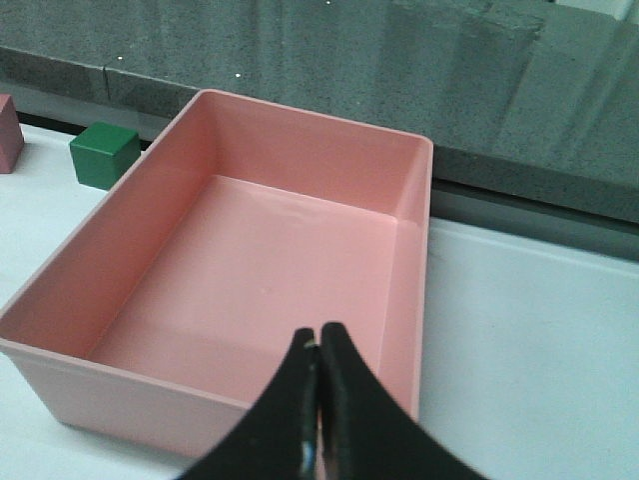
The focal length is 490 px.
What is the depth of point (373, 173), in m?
0.51
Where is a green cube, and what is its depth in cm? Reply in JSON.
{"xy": [105, 149], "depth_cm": 48.4}
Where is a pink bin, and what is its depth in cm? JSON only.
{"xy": [267, 219], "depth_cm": 50.1}
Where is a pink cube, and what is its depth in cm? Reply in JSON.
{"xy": [12, 142], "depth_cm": 51.5}
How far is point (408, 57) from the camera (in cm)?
64.8
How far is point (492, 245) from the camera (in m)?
0.52
